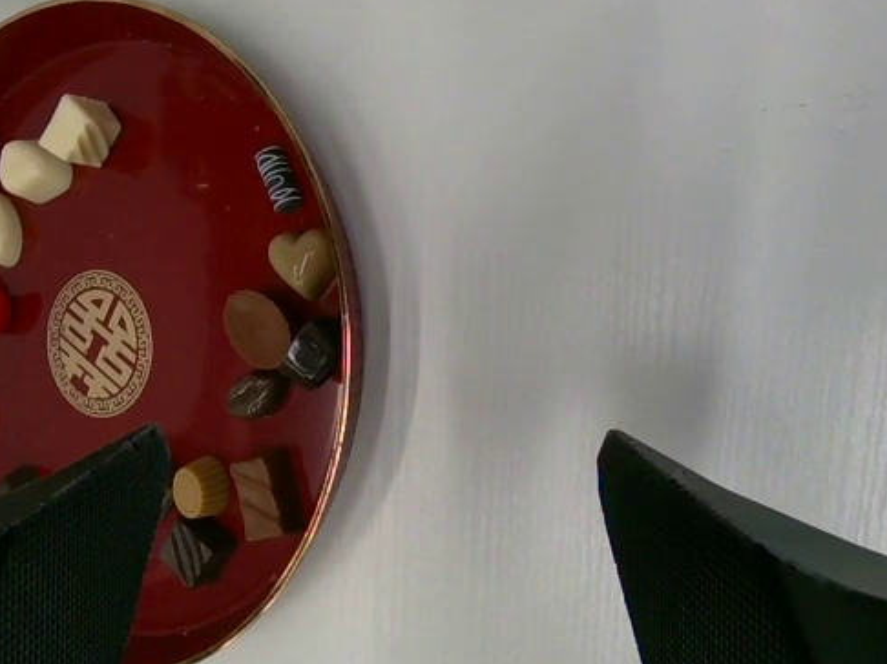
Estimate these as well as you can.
Where should a robot be, left or right of the red plate at 174,223, to push it away from the side edge of the picture it's nearest? Format: JSON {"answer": "left"}
Which side of the image, right or left, is nearer to the gold emblem? Format: JSON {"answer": "left"}
If you pull the gold emblem toward the centre of the photo, on which side of it are you, right or left? Format: JSON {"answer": "right"}
